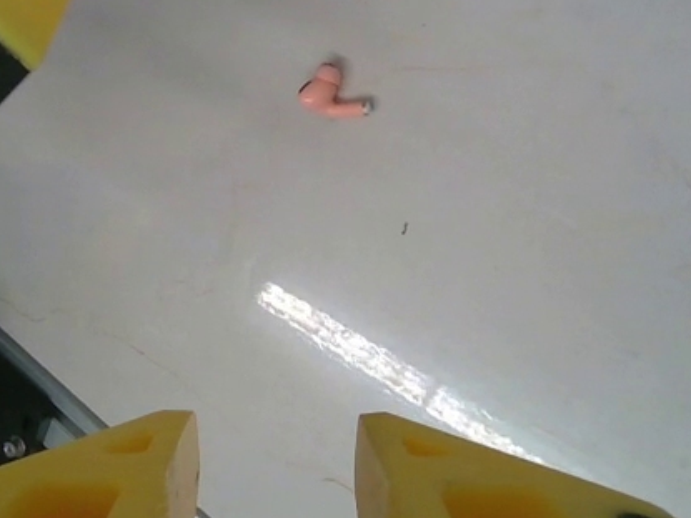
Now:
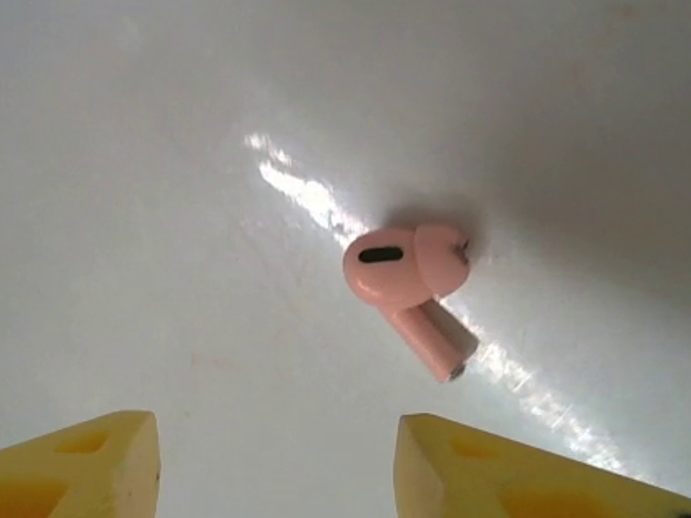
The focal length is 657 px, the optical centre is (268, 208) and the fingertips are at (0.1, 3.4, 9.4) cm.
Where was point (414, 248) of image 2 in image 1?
[324, 76]
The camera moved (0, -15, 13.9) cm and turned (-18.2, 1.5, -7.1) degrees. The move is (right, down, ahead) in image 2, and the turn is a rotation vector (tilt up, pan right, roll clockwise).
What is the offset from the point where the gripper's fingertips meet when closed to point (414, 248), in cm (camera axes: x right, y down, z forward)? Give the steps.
Same point in image 1: (324, 76)
Lens distortion: small
Without the rotation = (324, 76) rotated by (18.2, -1.5, 7.1) degrees = (344, -155)
Disparity in y = -155 - 248 = -403 px
Pixels from centre = -155 - 208 = -363 px
Depth = (focal length × move down - pixels from centre × move ahead) / disparity = (657 × (-15) - (-363) × 13.9) / (-403) = (-9855 - (-5045.7)) / (-403) = -4809.3 / (-403) = 11.9 cm
Right of the camera = (x - centre x) × depth / focal length = (414 - 268) × 11.9 / 657 = 2.6 cm
Down from the camera = (y - centre y) × depth / focal length = (248 - 208) × 11.9 / 657 = 0.7 cm
Offset = (right, down, depth) - fingertips = (2.6, 0.7, 11.9) - (0.1, 3.4, 9.4) = (2.5, -2.7, 2.5) cm
Between the fingers? no
